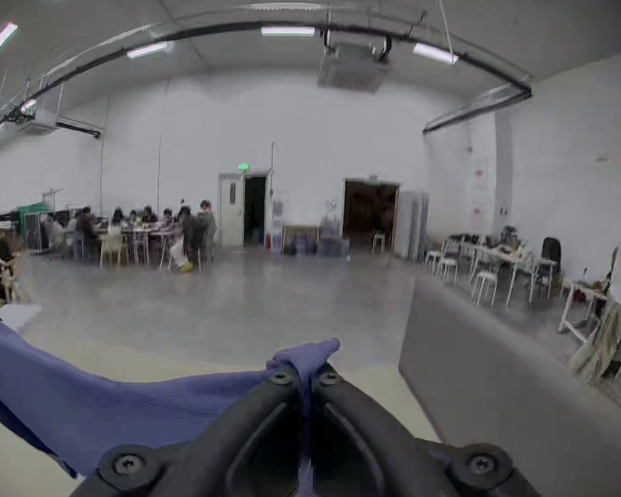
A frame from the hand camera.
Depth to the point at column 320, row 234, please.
The camera is 6.549 m from the point at column 320, row 234.
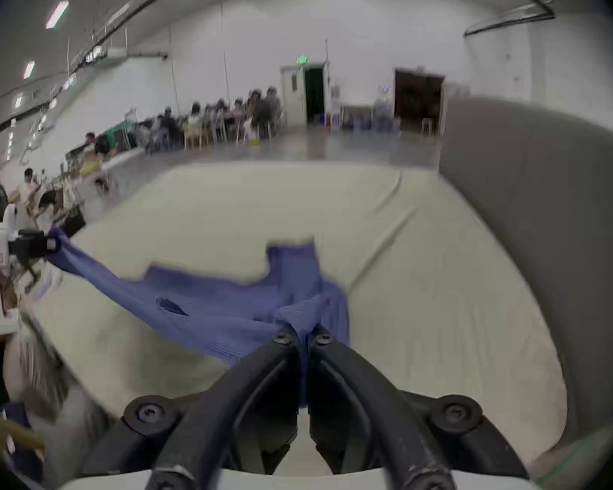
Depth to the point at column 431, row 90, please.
The camera is 4.925 m from the point at column 431, row 90.
